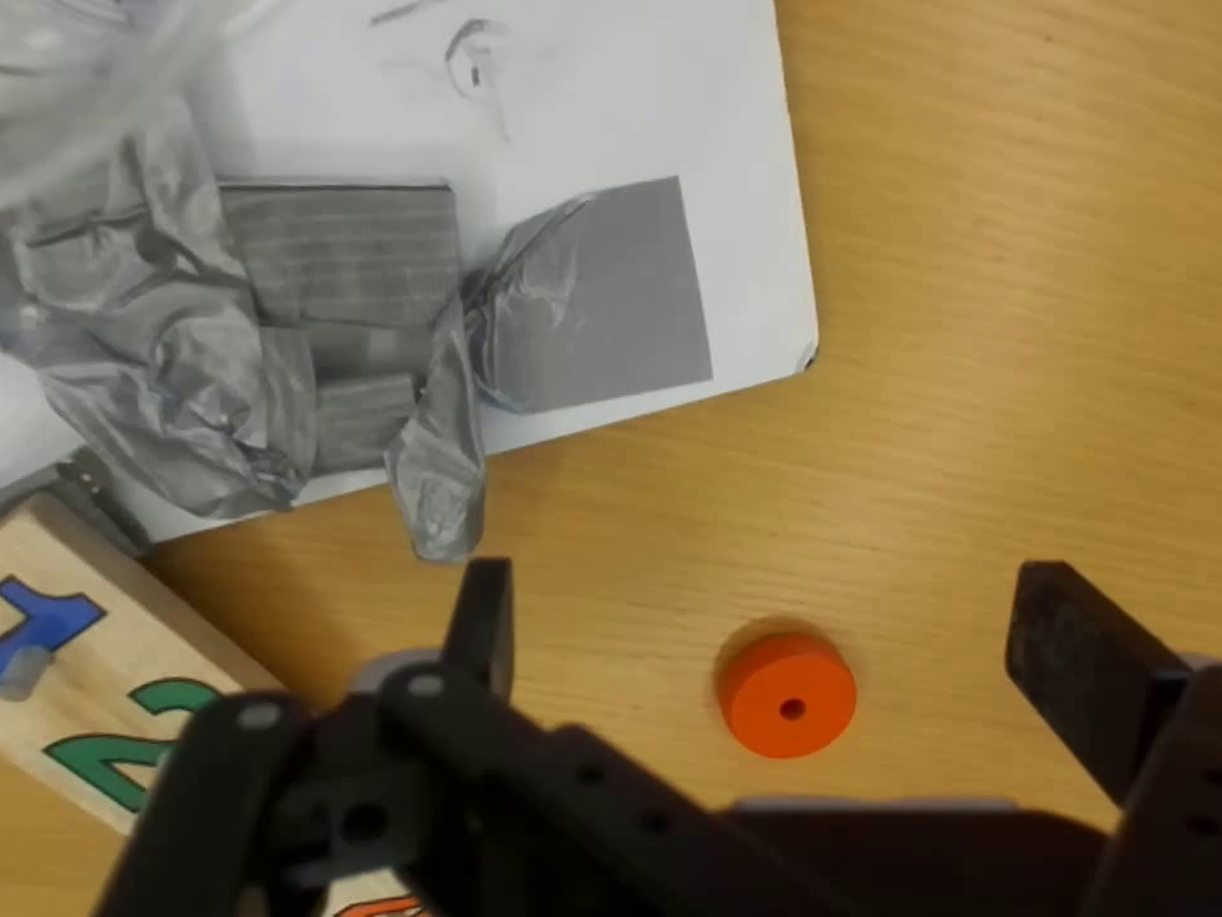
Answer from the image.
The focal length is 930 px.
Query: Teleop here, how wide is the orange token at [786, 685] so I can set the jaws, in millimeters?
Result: 36 mm
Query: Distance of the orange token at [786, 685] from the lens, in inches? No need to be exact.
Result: Approximately 10 in.
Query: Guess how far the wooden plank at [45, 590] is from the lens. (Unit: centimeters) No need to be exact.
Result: Close to 20 cm.
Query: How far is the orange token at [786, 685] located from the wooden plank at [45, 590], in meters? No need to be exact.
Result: It's about 0.18 m.
